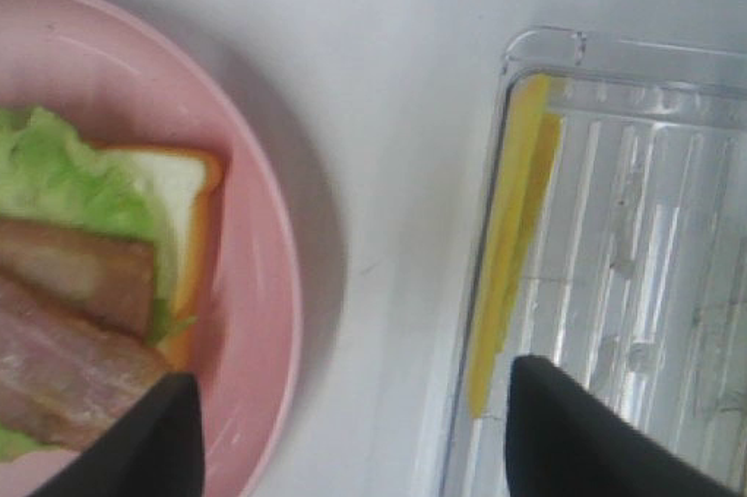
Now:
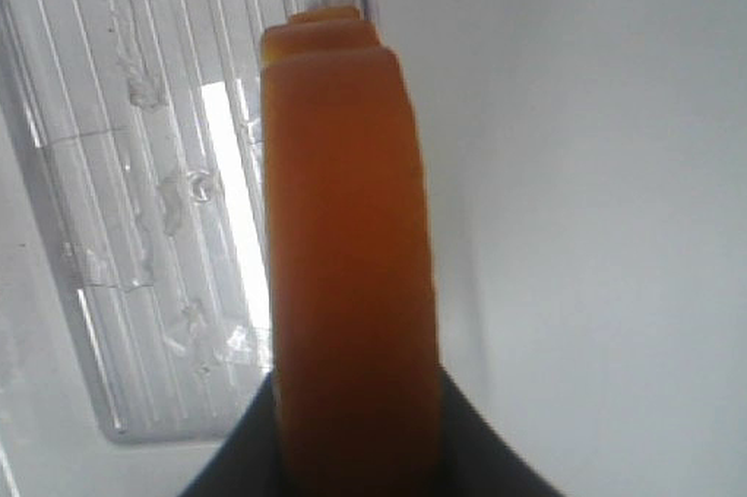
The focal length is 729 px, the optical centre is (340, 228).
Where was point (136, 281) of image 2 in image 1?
hidden
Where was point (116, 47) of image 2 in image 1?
[611, 216]
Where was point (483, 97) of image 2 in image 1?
out of view
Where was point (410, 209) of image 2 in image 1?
moved
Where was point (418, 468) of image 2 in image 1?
on the gripper
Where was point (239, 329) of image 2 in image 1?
out of view
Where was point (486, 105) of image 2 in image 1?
out of view
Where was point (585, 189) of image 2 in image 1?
out of view
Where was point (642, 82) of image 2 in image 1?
out of view
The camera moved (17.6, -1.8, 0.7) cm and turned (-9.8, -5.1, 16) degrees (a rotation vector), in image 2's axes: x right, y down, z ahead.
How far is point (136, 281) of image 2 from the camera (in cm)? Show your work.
Same point in image 1: hidden, so can't triangulate
Depth by eye ~ 25.6 cm
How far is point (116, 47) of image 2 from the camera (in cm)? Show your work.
Same point in image 1: (611, 216)
Lens distortion: small
Without the rotation = (611, 216) rotated by (9.8, 5.1, -16) degrees = (663, -1)
Shift in x = 663 - 116 = 547 px
Pixels from centre = 663 - 340 = 323 px
Depth = (focal length * move right - pixels from centre * move ahead) / shift = (729 * 17.6 - 323 * 0.7) / 547 = (12830.4 - 226.1) / 547 = 12604.3 / 547 = 23.0 cm
